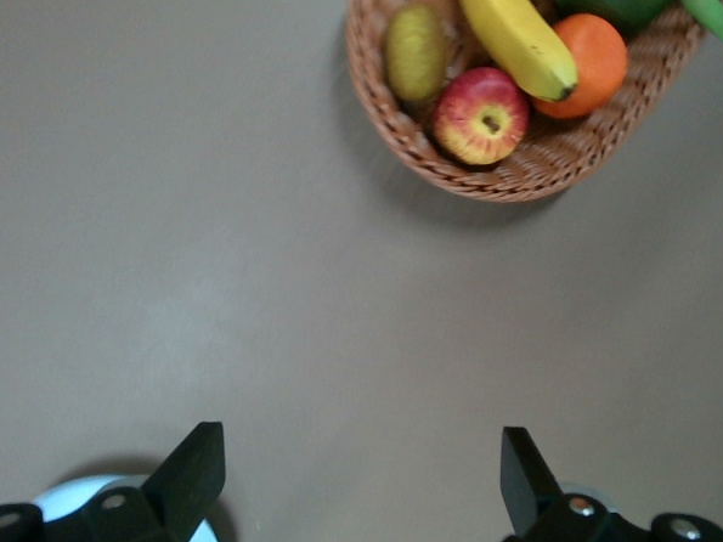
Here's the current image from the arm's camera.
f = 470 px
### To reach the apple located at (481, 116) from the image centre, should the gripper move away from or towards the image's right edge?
towards

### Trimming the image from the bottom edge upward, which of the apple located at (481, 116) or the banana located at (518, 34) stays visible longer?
the banana

